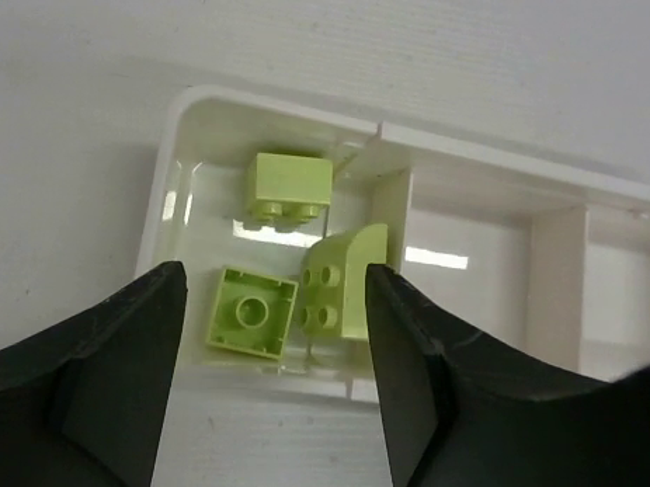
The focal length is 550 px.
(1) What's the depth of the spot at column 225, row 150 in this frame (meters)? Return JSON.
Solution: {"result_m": 0.228}
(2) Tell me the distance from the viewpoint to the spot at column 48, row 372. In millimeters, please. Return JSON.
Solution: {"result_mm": 75}
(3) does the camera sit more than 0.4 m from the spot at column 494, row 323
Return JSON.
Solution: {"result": false}
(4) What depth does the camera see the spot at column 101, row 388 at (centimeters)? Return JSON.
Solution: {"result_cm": 8.7}
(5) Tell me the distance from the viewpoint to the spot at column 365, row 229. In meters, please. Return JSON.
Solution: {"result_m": 0.222}
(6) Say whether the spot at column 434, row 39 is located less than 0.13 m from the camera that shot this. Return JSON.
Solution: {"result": false}
